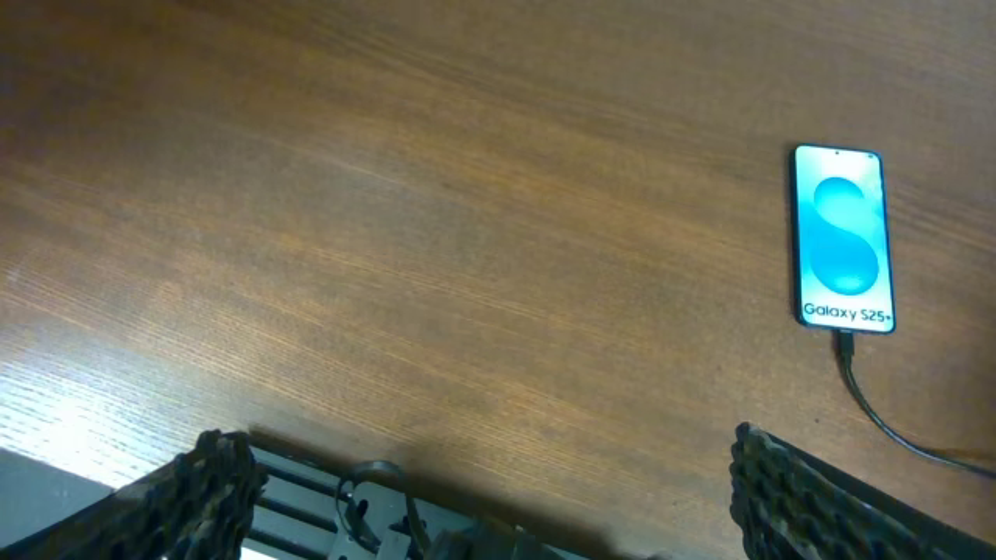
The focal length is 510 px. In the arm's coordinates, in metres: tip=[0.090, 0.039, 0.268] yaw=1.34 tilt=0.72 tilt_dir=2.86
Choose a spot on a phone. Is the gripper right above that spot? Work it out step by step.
Phone: pixel (845, 301)
Spot straight below the gripper: (478, 427)
Gap right in the picture ≈ 0.288 m
Gap up in the picture ≈ 0.099 m
Picture right, in the arm's axes = (cos(yaw), sin(yaw)) = (cos(1.34), sin(1.34)) = (0.229, 0.973)
Picture up, in the arm's axes = (-sin(yaw), cos(yaw)) = (-0.973, 0.229)
Move = gap right × picture right + gap up × picture up = 0.288 × (0.229, 0.973) + 0.099 × (-0.973, 0.229) = (-0.030, 0.303) m
Goal = tip + move = (0.090, 0.039) + (-0.030, 0.303) = (0.060, 0.342) m
Distance to move = √((-0.030)² + 0.303²) = 0.304 m
Lined up (within 0.02 m)? 0.304 ≥ 0.02, so no
